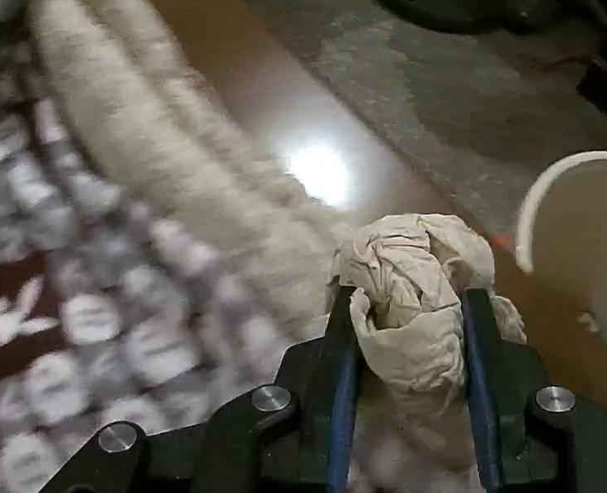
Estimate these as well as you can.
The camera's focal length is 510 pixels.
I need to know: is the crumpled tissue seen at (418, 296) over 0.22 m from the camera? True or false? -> False
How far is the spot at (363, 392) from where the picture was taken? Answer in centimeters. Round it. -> It's about 11 cm away.
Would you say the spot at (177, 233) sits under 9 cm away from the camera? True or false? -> False
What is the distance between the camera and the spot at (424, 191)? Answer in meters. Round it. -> Depth: 0.24 m.
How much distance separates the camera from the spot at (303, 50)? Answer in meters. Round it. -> About 0.95 m from the camera.
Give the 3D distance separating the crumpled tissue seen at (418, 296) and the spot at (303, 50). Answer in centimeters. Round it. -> About 92 cm.
